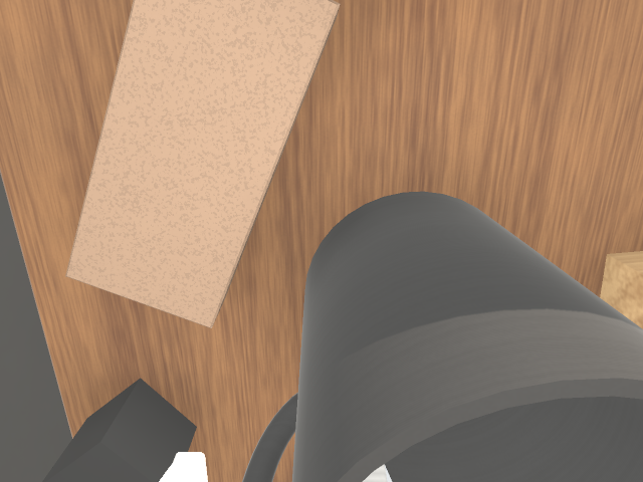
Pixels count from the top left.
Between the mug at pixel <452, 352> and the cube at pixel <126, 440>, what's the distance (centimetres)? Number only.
14.8

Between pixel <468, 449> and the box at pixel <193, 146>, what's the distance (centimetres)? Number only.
13.9

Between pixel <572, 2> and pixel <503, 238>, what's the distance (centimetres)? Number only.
8.8

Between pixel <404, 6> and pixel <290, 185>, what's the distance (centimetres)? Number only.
7.1

